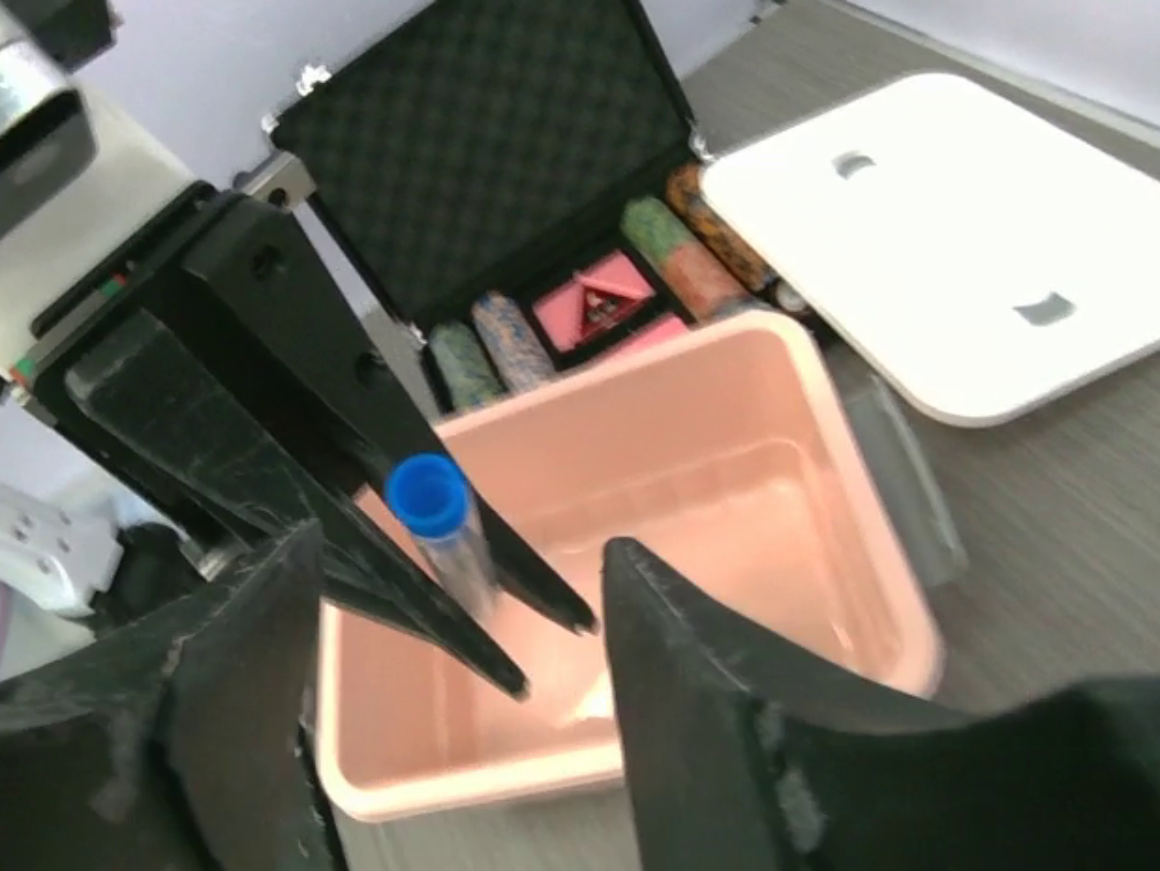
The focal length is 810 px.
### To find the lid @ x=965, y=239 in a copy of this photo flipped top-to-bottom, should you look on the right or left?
Right.

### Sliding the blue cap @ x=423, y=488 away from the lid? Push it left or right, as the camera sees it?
Left.

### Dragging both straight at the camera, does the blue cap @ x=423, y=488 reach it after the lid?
No.

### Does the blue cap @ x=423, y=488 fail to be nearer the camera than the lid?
No.

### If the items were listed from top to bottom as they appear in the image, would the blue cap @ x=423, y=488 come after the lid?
Yes.

